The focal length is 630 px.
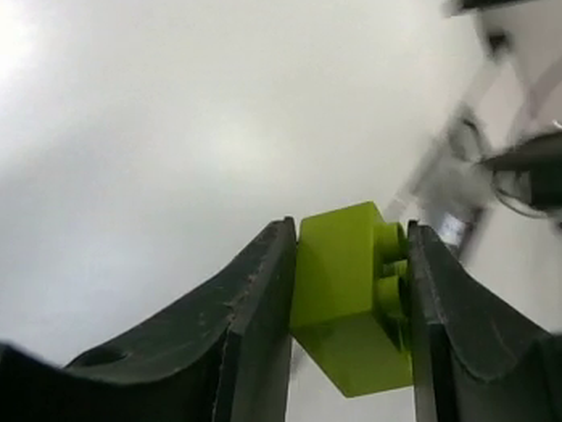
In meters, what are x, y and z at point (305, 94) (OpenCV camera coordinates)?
(0.021, -0.099, 0.530)

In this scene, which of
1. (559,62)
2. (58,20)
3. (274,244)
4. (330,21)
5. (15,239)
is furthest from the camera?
(559,62)

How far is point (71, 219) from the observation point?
37.0 cm

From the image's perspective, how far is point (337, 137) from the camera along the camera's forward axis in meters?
0.559

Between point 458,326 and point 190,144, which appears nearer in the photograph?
point 458,326

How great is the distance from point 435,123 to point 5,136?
18.89 inches

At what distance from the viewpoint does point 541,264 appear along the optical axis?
0.915 m

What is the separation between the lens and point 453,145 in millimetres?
722

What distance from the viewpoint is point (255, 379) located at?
9.3cm

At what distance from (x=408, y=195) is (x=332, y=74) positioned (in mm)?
160

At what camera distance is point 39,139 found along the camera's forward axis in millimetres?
358

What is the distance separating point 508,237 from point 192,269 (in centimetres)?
53.7

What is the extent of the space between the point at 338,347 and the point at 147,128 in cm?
30.0

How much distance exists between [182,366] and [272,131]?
17.13 inches

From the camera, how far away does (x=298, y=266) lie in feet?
0.462

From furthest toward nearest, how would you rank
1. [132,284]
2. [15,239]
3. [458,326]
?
[132,284]
[15,239]
[458,326]

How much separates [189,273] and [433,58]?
0.429m

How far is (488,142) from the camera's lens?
2.614ft

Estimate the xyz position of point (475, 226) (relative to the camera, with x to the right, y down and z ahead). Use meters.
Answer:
(0.235, 0.019, 0.741)

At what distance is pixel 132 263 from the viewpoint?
0.397m

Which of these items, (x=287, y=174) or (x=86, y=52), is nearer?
(x=86, y=52)

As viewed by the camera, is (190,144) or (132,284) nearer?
(132,284)

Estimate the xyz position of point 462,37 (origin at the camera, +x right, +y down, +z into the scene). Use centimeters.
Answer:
(23.5, -22.5, 78.0)
